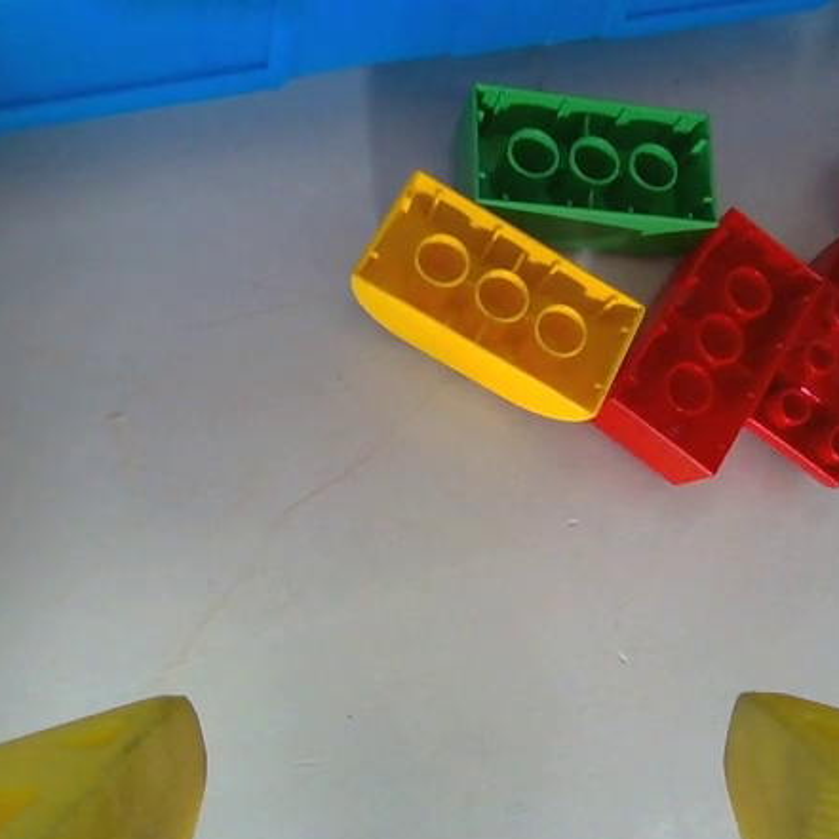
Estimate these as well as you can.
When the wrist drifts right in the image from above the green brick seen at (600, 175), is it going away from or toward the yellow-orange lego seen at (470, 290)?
away from
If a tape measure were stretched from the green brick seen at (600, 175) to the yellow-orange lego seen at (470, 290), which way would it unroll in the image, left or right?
left
